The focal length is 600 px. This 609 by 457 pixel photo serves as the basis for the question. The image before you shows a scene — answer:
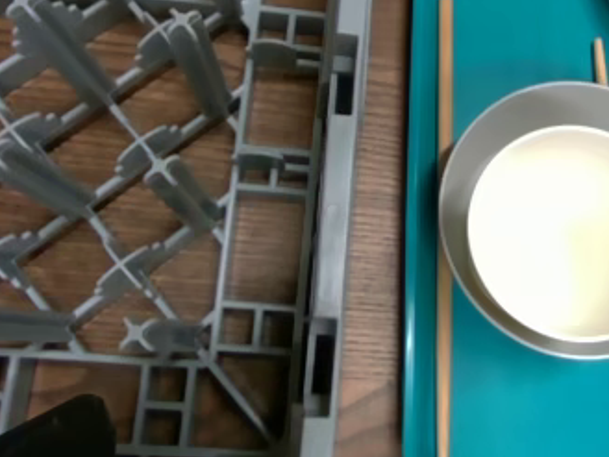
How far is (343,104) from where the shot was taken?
206 millimetres

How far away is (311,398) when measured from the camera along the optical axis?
0.617ft

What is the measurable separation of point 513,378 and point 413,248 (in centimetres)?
7.8

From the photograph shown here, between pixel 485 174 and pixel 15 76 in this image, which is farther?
pixel 15 76

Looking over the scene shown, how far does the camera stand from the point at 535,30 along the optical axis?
30.7 centimetres

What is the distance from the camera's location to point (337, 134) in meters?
0.19

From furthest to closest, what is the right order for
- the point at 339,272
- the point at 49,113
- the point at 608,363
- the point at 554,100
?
the point at 49,113 > the point at 608,363 > the point at 554,100 > the point at 339,272

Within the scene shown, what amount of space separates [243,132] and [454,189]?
0.10 metres

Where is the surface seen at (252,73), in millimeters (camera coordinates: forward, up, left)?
(295, 75, 24)

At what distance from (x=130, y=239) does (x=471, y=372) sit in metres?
0.17

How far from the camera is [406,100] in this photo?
0.996ft

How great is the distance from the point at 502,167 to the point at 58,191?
0.17 metres

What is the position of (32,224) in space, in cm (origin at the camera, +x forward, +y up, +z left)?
(29.4, 0.2, 12.1)

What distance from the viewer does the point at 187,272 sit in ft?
0.94

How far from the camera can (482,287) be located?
0.20 metres

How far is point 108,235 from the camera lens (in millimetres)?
274

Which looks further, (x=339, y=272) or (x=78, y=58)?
(x=78, y=58)

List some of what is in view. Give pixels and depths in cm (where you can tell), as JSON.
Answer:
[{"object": "white cup", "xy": [574, 234], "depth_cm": 20.3}, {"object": "grey bowl", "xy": [458, 215]}]
